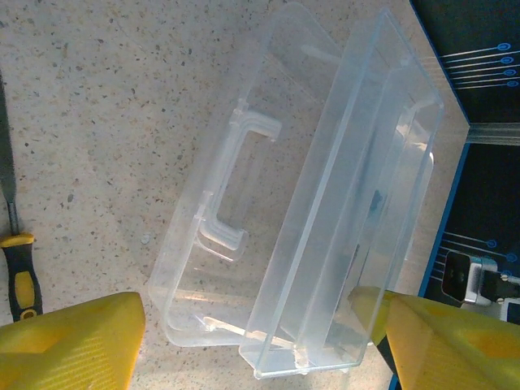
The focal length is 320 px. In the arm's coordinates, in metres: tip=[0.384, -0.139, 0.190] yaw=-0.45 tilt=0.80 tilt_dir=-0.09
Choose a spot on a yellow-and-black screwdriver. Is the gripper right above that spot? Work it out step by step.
Yellow-and-black screwdriver: pixel (17, 247)
Spot straight below the gripper: (89, 205)
Gap right in the picture ≈ -0.044 m
Gap up in the picture ≈ -0.016 m
Picture right, in the arm's axes = (cos(yaw), sin(yaw)) = (cos(-0.45), sin(-0.45)) = (0.900, -0.435)
Picture up, in the arm's axes = (-sin(yaw), cos(yaw)) = (0.435, 0.900)
Move = gap right × picture right + gap up × picture up = -0.044 × (0.900, -0.435) + (-0.016) × (0.435, 0.900) = (-0.047, 0.005) m
Target = tip + move = (0.384, -0.139) + (-0.047, 0.005) = (0.337, -0.134) m
Distance to move = √((-0.047)² + 0.005²) = 0.047 m
Lined up (within 0.02 m)? 0.047 ≥ 0.02, so no
